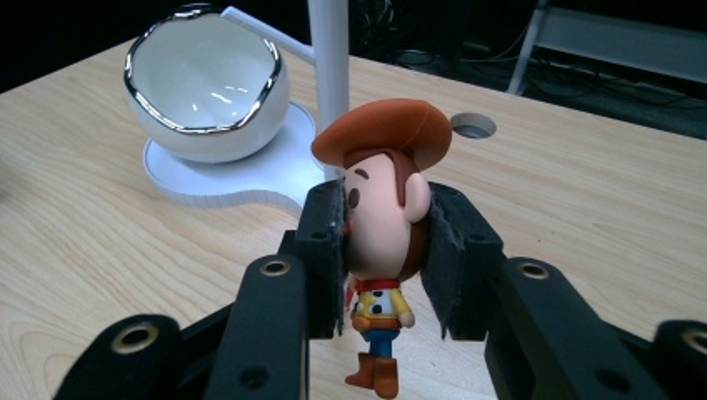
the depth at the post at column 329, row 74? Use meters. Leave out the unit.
0.187
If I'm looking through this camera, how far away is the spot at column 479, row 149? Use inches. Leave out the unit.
14.1
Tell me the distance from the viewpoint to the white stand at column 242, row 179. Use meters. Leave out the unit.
0.319
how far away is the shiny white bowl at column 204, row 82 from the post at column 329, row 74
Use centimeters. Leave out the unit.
21.5
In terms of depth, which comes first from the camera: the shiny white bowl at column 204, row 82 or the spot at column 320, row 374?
spot at column 320, row 374
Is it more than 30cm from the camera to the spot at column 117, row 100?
yep
